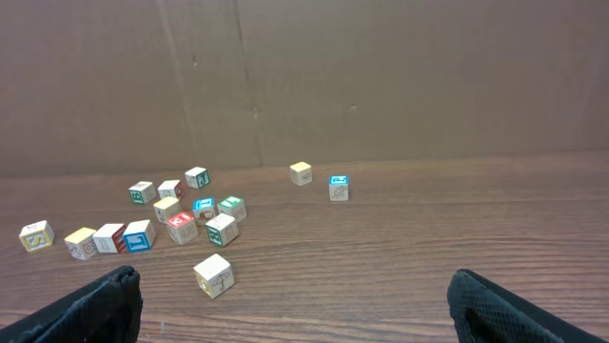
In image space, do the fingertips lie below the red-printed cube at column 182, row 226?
Yes.
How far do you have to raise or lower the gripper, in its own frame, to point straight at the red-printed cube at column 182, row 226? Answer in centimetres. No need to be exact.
Move the gripper 18 cm down.
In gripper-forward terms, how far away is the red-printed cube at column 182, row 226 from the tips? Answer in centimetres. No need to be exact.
About 28 cm along the axis.
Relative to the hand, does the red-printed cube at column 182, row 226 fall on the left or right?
Left.
